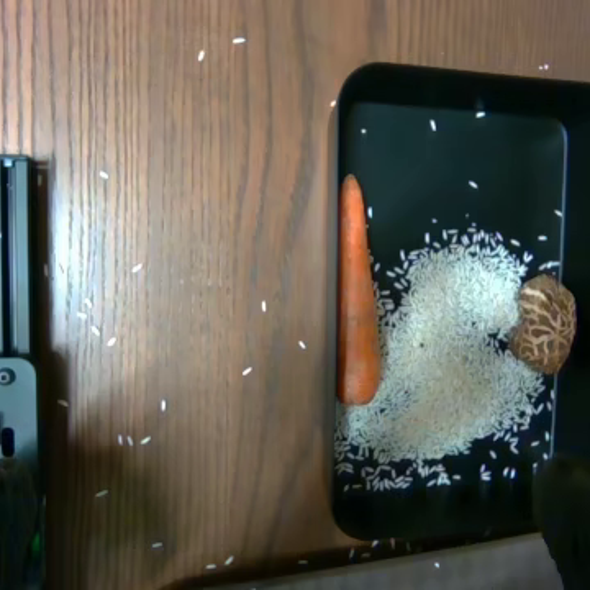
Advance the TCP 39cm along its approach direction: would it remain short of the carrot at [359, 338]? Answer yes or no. No.
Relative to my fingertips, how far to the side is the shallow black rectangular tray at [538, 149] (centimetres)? Right: 16.7cm.
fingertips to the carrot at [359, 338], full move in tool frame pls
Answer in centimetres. Right: 4.3cm; down: 8.6cm; forward: 19.6cm.
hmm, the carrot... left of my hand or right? Right.
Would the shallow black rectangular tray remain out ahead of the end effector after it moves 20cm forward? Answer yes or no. Yes.
